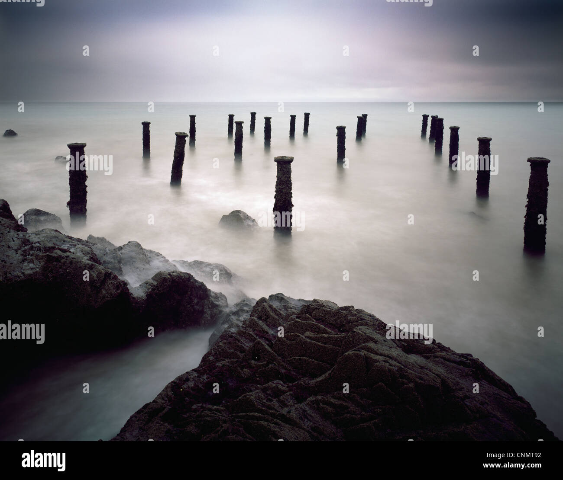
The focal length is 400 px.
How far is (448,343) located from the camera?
5.90 m

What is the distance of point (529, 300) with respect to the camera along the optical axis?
23.2ft

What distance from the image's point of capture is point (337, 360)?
371 cm

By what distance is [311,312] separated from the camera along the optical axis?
4738 mm

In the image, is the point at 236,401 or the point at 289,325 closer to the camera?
the point at 236,401

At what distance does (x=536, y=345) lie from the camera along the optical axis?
19.1 ft

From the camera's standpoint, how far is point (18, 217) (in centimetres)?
979

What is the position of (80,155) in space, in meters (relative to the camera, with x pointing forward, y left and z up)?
(9.84, 4.97, 2.08)

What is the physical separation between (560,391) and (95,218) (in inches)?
427

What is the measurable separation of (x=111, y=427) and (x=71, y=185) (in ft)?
26.4

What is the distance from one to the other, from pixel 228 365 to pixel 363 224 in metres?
8.09

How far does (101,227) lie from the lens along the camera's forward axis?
409 inches

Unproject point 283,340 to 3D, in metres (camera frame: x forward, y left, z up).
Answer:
(4.17, -0.02, -1.05)

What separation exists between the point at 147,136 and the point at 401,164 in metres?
12.9

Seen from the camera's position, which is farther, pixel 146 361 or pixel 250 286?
pixel 250 286

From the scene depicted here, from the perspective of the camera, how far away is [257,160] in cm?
2038

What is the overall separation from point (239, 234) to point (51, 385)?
604 cm

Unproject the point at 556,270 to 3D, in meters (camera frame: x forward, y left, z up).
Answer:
(8.06, -5.57, -0.62)

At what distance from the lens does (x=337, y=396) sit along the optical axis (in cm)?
332

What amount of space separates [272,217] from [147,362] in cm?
756
